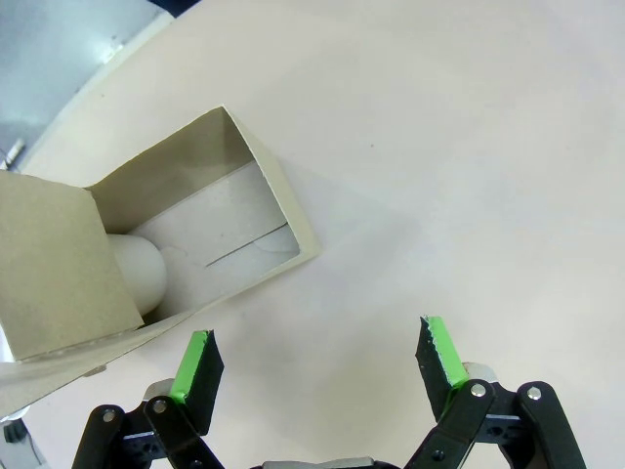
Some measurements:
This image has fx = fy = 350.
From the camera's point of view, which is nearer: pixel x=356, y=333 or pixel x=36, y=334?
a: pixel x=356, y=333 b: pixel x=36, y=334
b: pixel x=36, y=334
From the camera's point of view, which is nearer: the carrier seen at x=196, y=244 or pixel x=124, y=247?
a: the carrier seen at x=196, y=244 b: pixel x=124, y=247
b: pixel x=124, y=247
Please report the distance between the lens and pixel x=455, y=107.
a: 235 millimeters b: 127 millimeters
a: 235 millimeters
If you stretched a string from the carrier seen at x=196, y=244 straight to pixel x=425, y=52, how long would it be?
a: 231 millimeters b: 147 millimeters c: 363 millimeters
a: 231 millimeters
